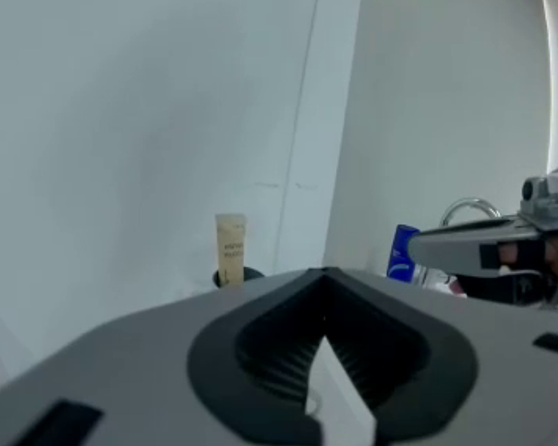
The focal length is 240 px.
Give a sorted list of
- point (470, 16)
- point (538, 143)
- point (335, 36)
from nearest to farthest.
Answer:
point (335, 36) → point (470, 16) → point (538, 143)

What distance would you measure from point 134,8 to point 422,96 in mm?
750

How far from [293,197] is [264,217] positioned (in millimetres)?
62

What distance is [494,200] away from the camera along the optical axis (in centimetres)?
74.3

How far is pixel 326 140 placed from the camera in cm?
40.7

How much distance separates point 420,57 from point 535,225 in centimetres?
67.8

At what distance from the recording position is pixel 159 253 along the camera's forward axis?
0.421 meters

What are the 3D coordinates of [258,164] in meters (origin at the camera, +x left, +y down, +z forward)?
(0.037, -0.100, 0.402)

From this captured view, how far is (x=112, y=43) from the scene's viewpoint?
0.971 ft

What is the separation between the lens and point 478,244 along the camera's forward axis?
0.140 metres

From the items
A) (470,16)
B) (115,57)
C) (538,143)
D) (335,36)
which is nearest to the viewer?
(115,57)

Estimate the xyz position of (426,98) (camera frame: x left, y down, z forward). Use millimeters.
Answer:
(-444, -360, 556)

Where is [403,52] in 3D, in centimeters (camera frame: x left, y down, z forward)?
(-35.3, -47.9, 50.1)

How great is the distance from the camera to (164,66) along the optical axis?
1.068ft

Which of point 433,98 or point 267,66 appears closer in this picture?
point 267,66

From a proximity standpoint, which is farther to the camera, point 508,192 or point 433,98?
point 508,192

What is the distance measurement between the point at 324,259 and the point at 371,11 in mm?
715

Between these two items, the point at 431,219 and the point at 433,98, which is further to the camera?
the point at 431,219

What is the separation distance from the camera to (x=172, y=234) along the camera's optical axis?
415 millimetres

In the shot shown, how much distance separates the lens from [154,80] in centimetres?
33.1

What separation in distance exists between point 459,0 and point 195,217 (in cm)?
112.0

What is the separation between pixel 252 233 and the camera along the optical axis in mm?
438

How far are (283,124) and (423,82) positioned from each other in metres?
0.511
